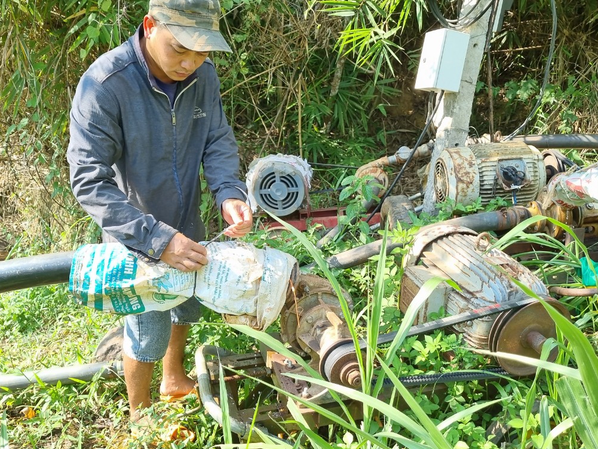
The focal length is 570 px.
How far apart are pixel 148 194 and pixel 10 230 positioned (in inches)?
149

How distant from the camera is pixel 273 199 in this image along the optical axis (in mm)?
3926

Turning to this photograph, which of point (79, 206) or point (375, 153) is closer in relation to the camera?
point (79, 206)

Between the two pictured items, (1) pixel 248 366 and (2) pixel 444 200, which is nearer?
(1) pixel 248 366

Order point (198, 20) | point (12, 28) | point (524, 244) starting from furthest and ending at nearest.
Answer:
1. point (12, 28)
2. point (524, 244)
3. point (198, 20)

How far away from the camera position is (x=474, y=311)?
2134 mm

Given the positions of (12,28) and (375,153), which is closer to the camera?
(12,28)

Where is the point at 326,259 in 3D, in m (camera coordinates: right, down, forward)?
(0.14, 0.18, 2.84)

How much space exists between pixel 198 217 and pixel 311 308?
2.40 ft

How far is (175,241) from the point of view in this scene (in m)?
2.02

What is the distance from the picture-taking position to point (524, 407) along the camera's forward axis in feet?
6.79

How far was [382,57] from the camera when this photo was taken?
4859mm

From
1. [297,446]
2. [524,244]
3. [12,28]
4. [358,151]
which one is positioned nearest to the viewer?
[297,446]

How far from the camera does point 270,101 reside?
5.27 meters

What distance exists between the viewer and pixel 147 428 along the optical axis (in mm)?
2431

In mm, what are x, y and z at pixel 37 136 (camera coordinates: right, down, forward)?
(-2178, -737, 4767)

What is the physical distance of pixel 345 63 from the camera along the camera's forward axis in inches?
216

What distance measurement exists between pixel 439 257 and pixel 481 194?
1.14m

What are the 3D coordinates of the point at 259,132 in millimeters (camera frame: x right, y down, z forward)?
(-364, -850, 5278)

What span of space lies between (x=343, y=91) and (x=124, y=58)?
140 inches

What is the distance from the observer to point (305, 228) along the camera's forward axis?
12.9 ft

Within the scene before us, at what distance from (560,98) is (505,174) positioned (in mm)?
2692

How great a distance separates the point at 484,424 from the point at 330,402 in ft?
2.12
